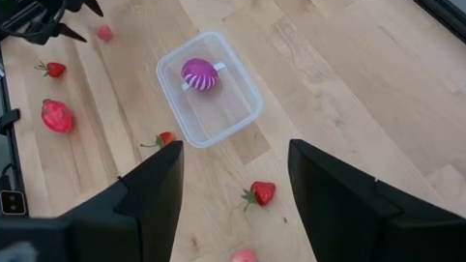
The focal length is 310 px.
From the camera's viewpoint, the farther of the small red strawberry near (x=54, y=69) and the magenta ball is the small red strawberry.
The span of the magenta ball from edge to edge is 55 mm.
